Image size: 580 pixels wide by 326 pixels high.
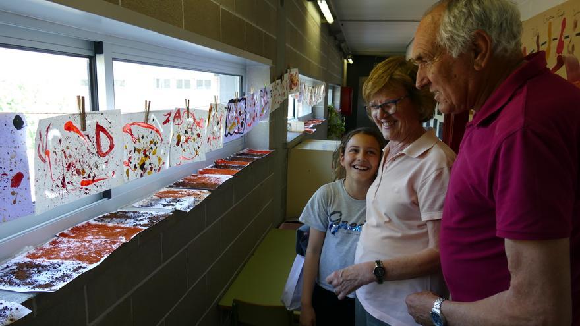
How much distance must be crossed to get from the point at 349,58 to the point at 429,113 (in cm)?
1047

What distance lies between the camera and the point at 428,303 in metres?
0.93

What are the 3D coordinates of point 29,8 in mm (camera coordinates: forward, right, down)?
(985, -707, -418)

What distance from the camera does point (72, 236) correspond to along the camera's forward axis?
1229mm

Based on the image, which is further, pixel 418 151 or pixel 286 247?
pixel 286 247

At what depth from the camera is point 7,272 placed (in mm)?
973

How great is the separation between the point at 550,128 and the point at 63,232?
1404 millimetres

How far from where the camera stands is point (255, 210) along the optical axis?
2875mm

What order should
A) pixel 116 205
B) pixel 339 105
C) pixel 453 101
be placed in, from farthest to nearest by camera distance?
pixel 339 105, pixel 116 205, pixel 453 101

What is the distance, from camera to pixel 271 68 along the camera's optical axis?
3047 mm

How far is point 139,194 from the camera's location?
5.55 ft

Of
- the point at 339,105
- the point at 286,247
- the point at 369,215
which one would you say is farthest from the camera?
the point at 339,105

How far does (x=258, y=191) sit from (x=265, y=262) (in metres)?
0.63

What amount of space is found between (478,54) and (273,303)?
5.36 feet

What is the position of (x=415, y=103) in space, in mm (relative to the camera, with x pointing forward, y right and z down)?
(1268, 438, -209)

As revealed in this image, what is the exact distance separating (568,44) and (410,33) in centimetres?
657

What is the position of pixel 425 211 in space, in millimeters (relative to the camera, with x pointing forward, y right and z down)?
(1075, 401, 144)

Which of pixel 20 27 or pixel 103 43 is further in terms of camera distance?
pixel 103 43

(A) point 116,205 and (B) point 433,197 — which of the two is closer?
(B) point 433,197

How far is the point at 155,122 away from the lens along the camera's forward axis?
1509 mm

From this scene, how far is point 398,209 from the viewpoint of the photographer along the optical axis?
1144 mm

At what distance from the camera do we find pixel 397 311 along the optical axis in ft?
3.86

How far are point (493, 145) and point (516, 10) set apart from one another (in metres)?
0.30
